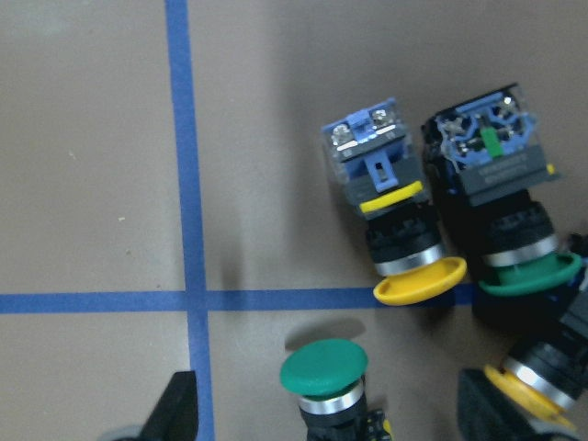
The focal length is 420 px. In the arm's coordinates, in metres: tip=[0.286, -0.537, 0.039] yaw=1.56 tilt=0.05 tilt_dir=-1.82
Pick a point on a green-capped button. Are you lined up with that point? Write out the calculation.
Green-capped button: at (323, 367)
Spot straight below the gripper: (328, 353)
Error right in the picture ≈ -0.002 m
Error up in the picture ≈ -0.004 m
Picture right, in the arm's axes = (cos(yaw), sin(yaw)) = (cos(1.56), sin(1.56)) = (0.011, 1.000)
Picture up, in the arm's axes = (-sin(yaw), cos(yaw)) = (-1.000, 0.011)
Move = error right × picture right + error up × picture up = -0.002 × (0.011, 1.000) + (-0.004) × (-1.000, 0.011) = (0.004, -0.002) m
Target = tip + move = (0.286, -0.537) + (0.004, -0.002) = (0.290, -0.539) m
Length of the move = √(0.004² + (-0.002)²) = 0.004 m
Lined up (within 0.02 m)? 0.004 < 0.02, so yes
